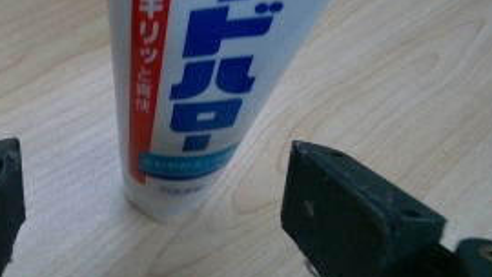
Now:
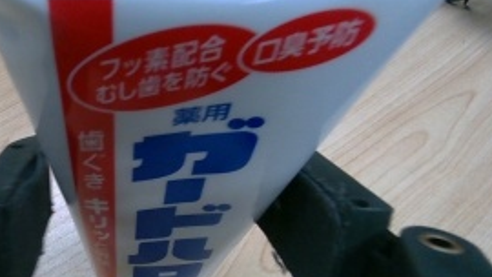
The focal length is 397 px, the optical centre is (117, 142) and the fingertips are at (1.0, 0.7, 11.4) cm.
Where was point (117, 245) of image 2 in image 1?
[163, 68]
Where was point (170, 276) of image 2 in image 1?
[208, 120]
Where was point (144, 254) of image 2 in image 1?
[188, 83]
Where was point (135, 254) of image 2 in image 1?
[179, 83]
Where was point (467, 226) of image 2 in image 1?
[476, 138]
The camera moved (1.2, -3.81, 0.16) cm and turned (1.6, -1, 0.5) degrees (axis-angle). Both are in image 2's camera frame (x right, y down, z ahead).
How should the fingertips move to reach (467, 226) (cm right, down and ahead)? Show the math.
Same point in image 1: (476, 138)
Lens distortion: small
With the camera's turn undone = (476, 138) rotated by (-1.6, 1, -0.5) degrees = (489, 146)
Disparity in y = 146 - 226 = -80 px
Pixels from centre = 146 - 142 = 4 px
Depth = (focal length * move down - pixels from centre * move ahead) / disparity = (397 * (-3.81) - 4 * 0.16) / (-80) = (-1512.57 - 0.64) / (-80) = -1513.21 / (-80) = 18.9 cm
Right of the camera ≈ 16.9 cm
Down from the camera ≈ 4.1 cm
From the fingertips = (right, down, depth) - fingertips = (16.9, 4.1, 18.9) - (1.0, 0.7, 11.4) = (15.9, 3.4, 7.5) cm
Would the fingertips close on that exact spot? no
